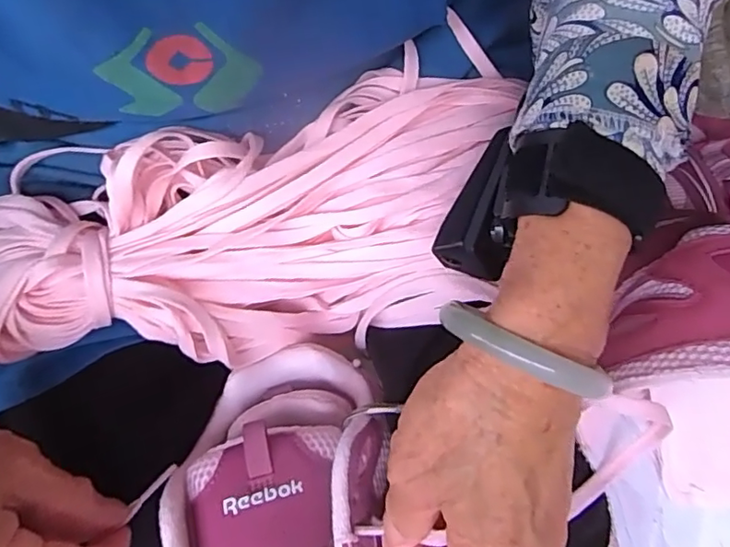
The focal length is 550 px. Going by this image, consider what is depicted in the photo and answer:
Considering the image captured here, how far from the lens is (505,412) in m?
0.184

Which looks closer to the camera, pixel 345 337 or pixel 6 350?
pixel 6 350

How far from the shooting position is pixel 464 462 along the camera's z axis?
189mm

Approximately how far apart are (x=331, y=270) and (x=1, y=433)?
0.505ft

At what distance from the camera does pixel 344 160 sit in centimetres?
29.2

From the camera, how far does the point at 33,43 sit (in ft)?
0.700

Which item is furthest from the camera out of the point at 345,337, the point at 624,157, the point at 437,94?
the point at 345,337

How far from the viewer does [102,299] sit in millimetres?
289

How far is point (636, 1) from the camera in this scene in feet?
0.605

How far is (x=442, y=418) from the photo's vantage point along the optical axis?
0.633 feet

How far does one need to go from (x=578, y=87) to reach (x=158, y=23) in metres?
0.159

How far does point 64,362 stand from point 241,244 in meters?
0.105

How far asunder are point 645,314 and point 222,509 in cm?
20.6

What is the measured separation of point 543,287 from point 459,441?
0.058 m

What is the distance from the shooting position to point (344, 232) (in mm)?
289

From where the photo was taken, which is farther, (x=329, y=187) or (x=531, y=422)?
(x=329, y=187)

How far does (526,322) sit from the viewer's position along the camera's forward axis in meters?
0.182

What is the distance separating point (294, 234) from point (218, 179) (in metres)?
0.047

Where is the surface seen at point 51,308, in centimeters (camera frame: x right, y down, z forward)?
(-14.9, 1.4, 28.9)

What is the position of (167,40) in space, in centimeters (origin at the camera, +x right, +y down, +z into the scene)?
(-7.6, -9.2, 21.5)

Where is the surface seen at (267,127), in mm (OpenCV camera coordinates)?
(-51, -81, 301)

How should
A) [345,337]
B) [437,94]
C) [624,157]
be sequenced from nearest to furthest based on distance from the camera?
[624,157], [437,94], [345,337]
